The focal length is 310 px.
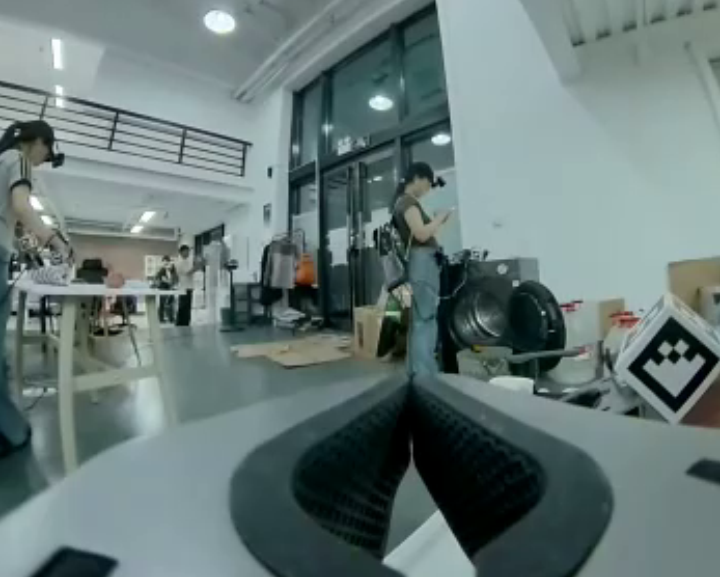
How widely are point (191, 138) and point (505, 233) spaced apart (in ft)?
18.386

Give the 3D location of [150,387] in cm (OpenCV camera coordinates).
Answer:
(-161.4, 80.7, 226.2)

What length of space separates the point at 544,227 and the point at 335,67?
14.582 ft

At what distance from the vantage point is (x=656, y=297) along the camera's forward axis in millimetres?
1704

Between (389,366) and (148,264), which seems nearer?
(389,366)

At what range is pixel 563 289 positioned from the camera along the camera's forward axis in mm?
2221

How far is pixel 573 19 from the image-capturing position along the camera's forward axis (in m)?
1.452

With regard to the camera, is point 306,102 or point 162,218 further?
point 162,218

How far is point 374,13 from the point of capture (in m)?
3.362

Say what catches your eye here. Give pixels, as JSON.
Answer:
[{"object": "table", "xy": [75, 318]}]

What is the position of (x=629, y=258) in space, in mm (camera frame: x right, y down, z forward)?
(1980, -139, 1823)

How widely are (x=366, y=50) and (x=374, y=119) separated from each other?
1313mm

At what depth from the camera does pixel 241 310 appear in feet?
17.816

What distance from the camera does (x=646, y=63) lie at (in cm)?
142.1

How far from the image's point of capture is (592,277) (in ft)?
6.710

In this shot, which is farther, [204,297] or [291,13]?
[204,297]

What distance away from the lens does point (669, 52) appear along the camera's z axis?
126.8 cm

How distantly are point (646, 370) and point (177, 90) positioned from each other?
271.48 inches
